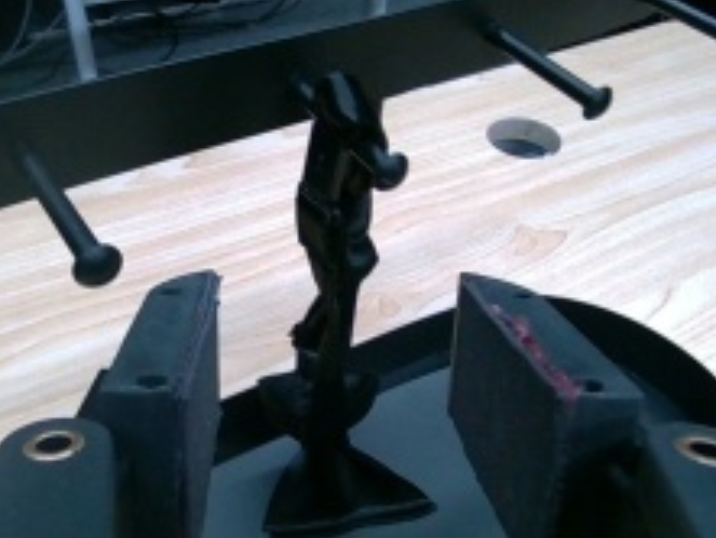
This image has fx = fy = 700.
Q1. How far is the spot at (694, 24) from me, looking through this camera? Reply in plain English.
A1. The z-distance from the camera to the spot at (694, 24) is 22.9 centimeters.

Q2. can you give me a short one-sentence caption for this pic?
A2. a gripper's open jaws face a dark object in front of a black bar with pegs.

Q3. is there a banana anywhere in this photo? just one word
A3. no

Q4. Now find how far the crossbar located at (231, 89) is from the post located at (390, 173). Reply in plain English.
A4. The estimated distance from the crossbar located at (231, 89) to the post located at (390, 173) is 4.4 centimeters.

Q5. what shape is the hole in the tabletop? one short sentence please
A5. the hole in the tabletop is round.

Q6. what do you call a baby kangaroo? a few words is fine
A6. a joey

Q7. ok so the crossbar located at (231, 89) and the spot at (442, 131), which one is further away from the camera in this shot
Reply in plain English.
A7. Between the crossbar located at (231, 89) and the spot at (442, 131), the one lying at greater depth is the spot at (442, 131).

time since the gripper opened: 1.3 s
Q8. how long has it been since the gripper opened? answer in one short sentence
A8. it's been 1.3 s since the gripper opened.

